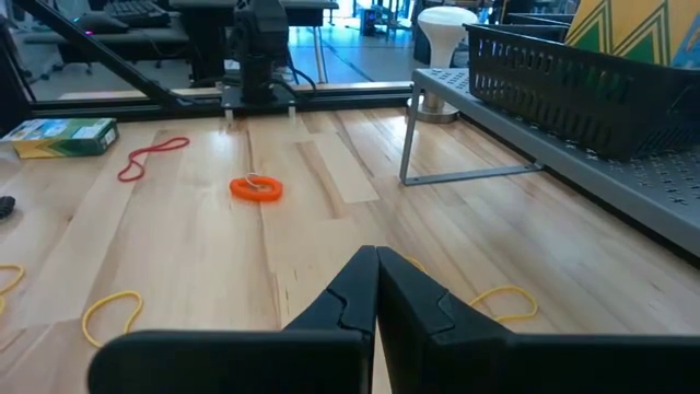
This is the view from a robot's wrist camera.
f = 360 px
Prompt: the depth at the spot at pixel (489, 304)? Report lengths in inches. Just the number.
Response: 11.1

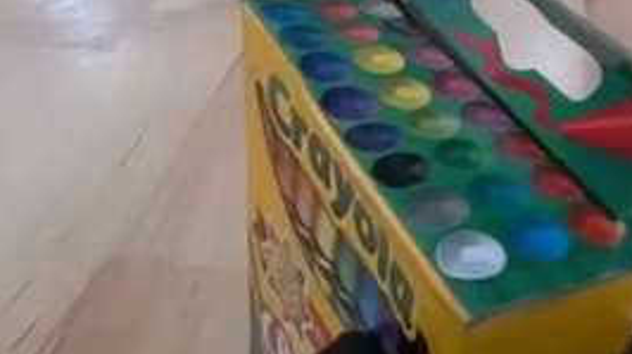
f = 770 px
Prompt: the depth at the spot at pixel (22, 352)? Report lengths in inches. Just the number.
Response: 7.7

